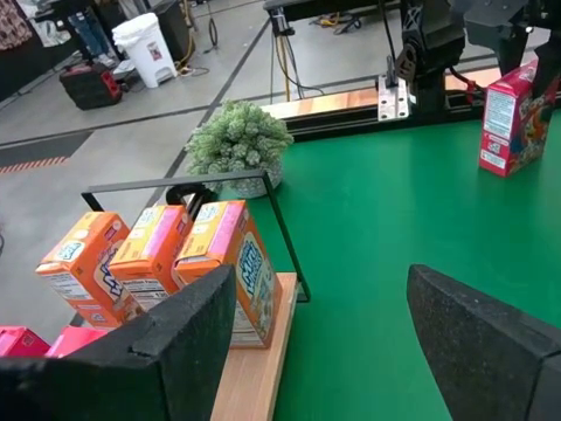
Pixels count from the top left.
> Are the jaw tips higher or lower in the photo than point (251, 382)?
Higher.
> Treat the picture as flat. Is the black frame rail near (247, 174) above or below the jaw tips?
Above.
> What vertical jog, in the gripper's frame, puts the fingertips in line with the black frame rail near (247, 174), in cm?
2.2 cm down.
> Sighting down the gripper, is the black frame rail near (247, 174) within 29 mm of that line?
Nope.
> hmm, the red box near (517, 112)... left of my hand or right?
Right.
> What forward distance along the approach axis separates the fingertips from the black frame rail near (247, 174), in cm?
About 21.4 cm.
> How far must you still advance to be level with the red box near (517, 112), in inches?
About 13.5 in.
